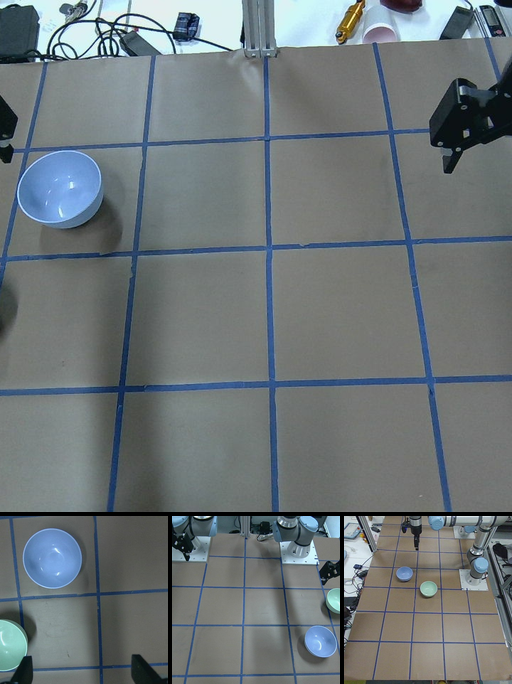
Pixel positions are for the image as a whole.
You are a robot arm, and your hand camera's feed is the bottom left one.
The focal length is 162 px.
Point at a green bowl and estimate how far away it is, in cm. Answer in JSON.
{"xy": [0, 645], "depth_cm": 50.9}
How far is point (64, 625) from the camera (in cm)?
50.8
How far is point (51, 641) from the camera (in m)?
0.52
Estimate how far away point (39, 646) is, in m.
0.52
